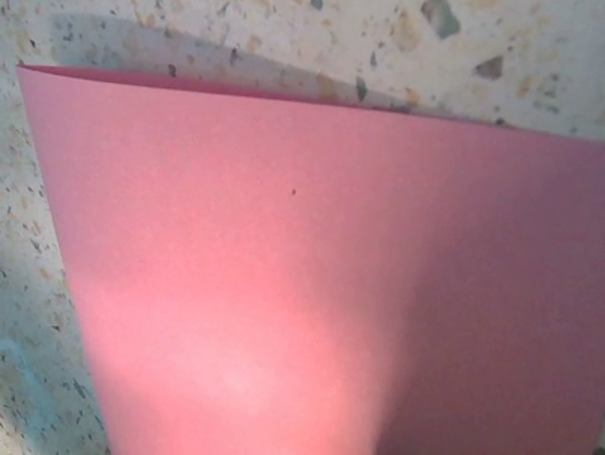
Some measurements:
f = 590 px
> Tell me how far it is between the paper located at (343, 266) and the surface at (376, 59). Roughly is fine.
In the real scene, the paper located at (343, 266) and the surface at (376, 59) are separated by 3 cm, point to point.
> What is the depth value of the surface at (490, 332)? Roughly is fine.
Seen from the camera, the surface at (490, 332) lies at a depth of 7 cm.
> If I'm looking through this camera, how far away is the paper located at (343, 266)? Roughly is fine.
The paper located at (343, 266) lies at roughly 8 cm from the camera.
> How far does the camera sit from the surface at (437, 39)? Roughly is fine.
The surface at (437, 39) lies at roughly 6 cm from the camera.
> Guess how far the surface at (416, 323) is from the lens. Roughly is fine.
The surface at (416, 323) appears at a camera distance of 7 cm.
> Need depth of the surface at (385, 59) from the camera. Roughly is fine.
The distance between the lens and the surface at (385, 59) is 7 cm.
